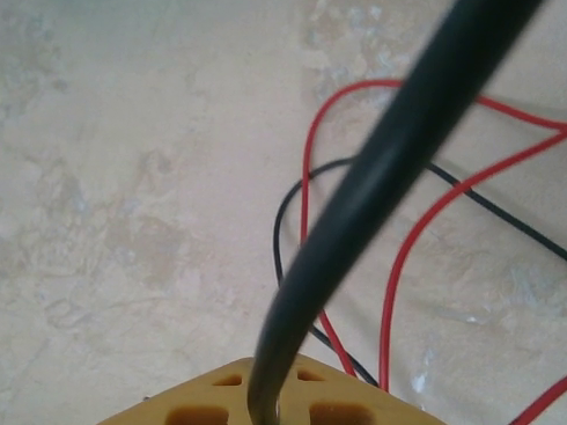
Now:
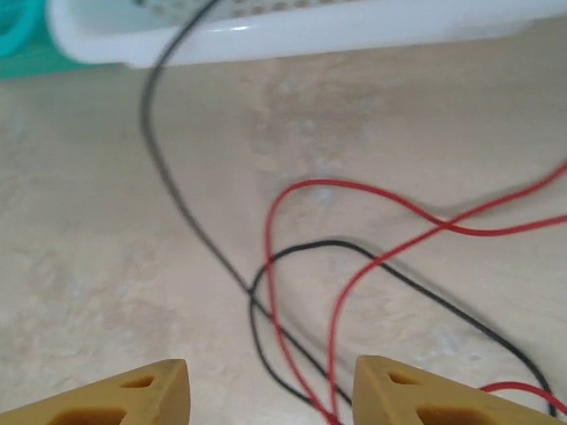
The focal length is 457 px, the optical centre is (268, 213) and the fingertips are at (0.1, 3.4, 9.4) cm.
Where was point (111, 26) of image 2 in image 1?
out of view
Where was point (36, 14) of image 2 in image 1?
out of view
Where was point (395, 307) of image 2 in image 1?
[461, 240]
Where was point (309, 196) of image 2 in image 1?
[365, 99]
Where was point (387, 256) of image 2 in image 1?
[474, 180]
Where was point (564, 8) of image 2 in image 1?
out of view
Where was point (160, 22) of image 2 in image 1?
out of view
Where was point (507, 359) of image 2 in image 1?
out of view
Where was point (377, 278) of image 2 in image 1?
[451, 205]
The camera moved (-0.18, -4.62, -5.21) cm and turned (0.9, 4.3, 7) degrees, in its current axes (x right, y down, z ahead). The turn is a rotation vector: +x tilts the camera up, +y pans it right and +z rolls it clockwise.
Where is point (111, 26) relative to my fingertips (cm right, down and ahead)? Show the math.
Same point in image 1: out of view, so can't triangulate
Depth by eye ≈ 24.8 cm
Right of the camera ≈ -8.6 cm
Down from the camera ≈ -10.3 cm
Offset = (right, down, depth) - fingertips = (-8.6, -10.3, 24.8) - (0.1, 3.4, 9.4) = (-8.7, -13.7, 15.4) cm
Between the fingers? no
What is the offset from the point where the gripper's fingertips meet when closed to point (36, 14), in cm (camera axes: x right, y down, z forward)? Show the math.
Same point in image 1: out of view, so can't triangulate
Depth by eye ≈ 24.6 cm
Right of the camera = (x - centre x) * depth / focal length = (36 - 268) * 24.6 / 457 = -12.5 cm
Down from the camera = (y - centre y) * depth / focal length = (14 - 213) * 24.6 / 457 = -10.7 cm
Offset = (right, down, depth) - fingertips = (-12.5, -10.7, 24.6) - (0.1, 3.4, 9.4) = (-12.6, -14.1, 15.2) cm
Between the fingers? no
